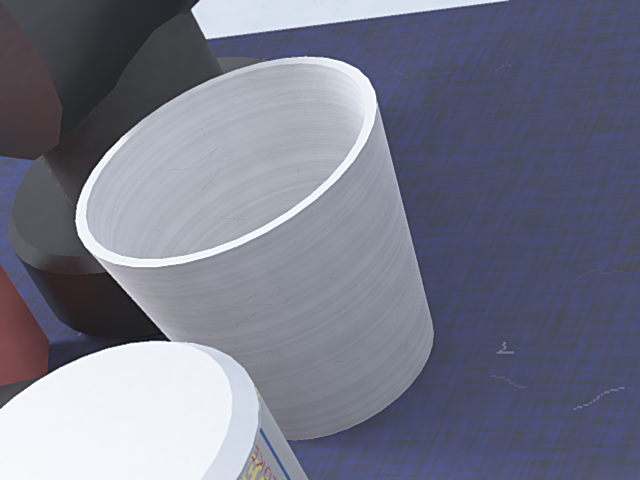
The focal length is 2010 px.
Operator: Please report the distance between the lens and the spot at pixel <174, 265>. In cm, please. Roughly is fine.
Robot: 51 centimetres
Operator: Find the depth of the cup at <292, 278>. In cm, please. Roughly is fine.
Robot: 52 centimetres
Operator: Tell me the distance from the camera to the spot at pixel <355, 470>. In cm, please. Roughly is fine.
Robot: 54 centimetres
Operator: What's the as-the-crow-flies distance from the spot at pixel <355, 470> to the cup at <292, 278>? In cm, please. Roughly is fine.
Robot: 6 centimetres
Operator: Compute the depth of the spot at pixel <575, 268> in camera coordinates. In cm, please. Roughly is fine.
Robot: 57 centimetres
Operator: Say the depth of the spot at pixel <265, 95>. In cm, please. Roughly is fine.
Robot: 58 centimetres
